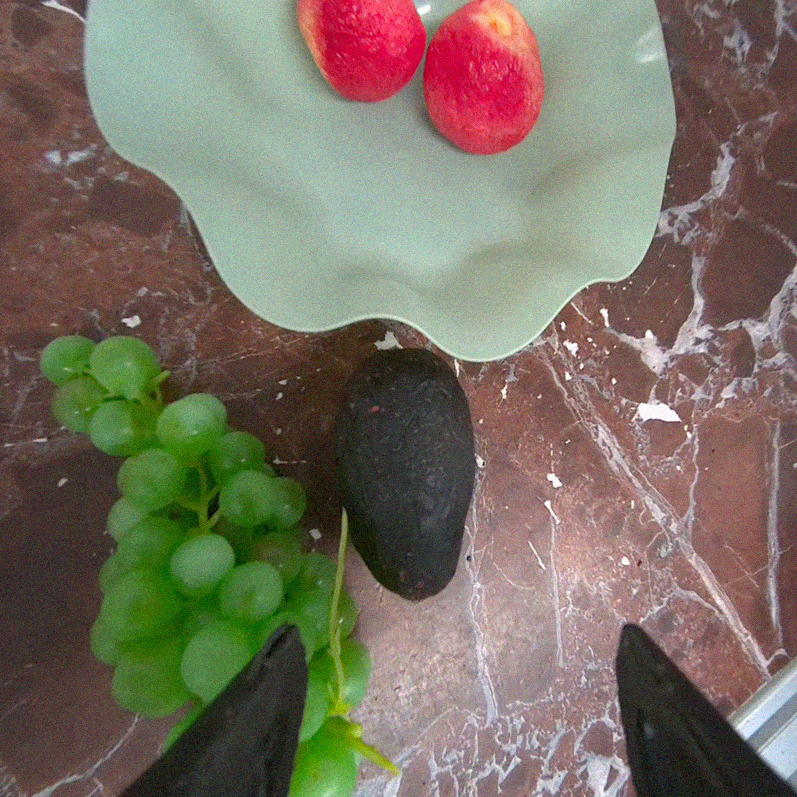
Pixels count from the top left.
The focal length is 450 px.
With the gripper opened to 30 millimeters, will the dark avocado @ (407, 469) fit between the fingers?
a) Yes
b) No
b
